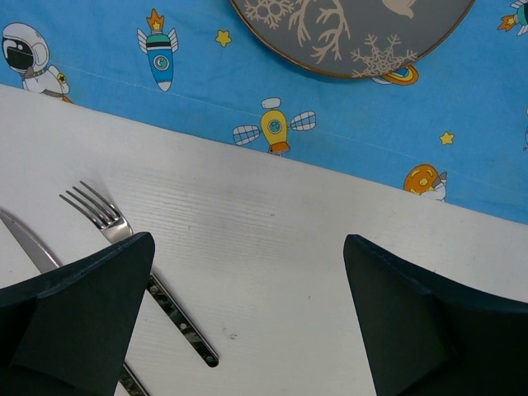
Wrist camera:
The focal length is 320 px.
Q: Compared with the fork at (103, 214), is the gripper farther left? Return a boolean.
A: False
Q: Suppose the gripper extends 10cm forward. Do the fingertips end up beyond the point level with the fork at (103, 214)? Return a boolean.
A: True
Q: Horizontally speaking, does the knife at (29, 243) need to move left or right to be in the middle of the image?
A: Right.
